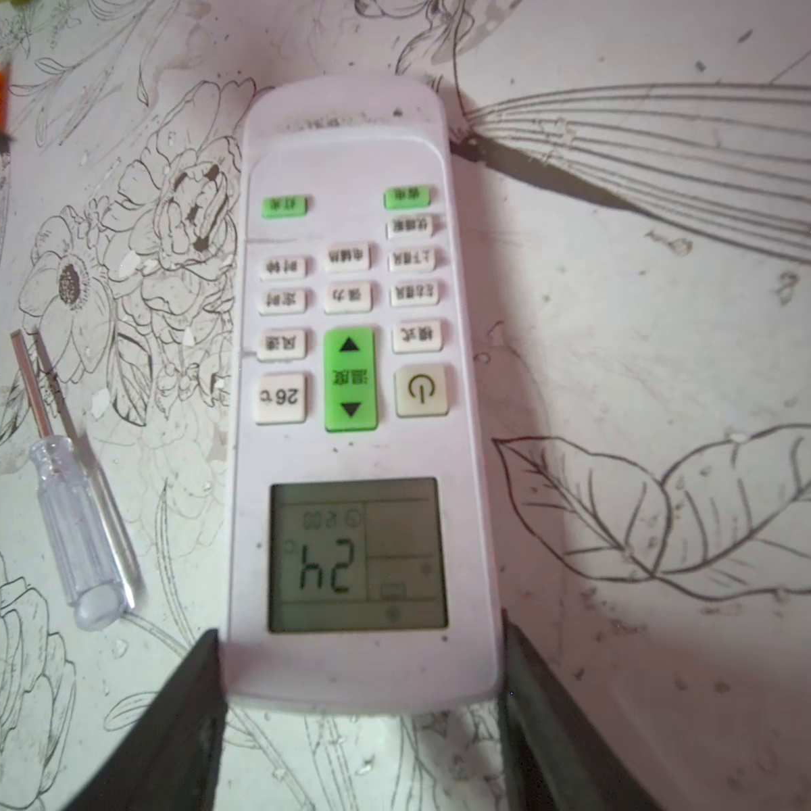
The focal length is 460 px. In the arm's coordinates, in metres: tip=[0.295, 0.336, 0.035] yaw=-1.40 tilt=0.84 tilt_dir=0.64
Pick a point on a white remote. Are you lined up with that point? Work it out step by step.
White remote: pixel (362, 623)
Going straight down, the gripper lands at: (352, 656)
Gap right in the image ≈ 0.005 m
Gap up in the image ≈ 0.008 m
Image right, in the arm's axes = (cos(yaw), sin(yaw)) = (cos(-1.40), sin(-1.40)) = (0.170, -0.985)
Image up, in the arm's axes = (-sin(yaw), cos(yaw)) = (0.985, 0.170)
Move = gap right * image right + gap up * image up = 0.005 * (0.170, -0.985) + 0.008 * (0.985, 0.170) = (0.009, -0.004) m
Target = tip + move = (0.295, 0.336) + (0.009, -0.004) = (0.304, 0.332) m
Distance to move = sqrt(0.009^2 + (-0.004)^2) = 0.010 m
Lined up (within 0.02 m)? 0.010 < 0.02, so yes
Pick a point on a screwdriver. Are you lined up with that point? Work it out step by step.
Screwdriver: pixel (69, 505)
Going straight down, the gripper lands at: (352, 656)
Gap right in the image ≈ -0.128 m
Gap up in the image ≈ 0.032 m
Image right, in the arm's axes = (cos(yaw), sin(yaw)) = (cos(-1.40), sin(-1.40)) = (0.170, -0.985)
Image up, in the arm's axes = (-sin(yaw), cos(yaw)) = (0.985, 0.170)
Move = gap right * image right + gap up * image up = -0.128 * (0.170, -0.985) + 0.032 * (0.985, 0.170) = (0.010, 0.132) m
Target = tip + move = (0.295, 0.336) + (0.010, 0.132) = (0.305, 0.468) m
Distance to move = sqrt(0.010^2 + 0.132^2) = 0.132 m
Lined up (within 0.02 m)? 0.132 >= 0.02, so no
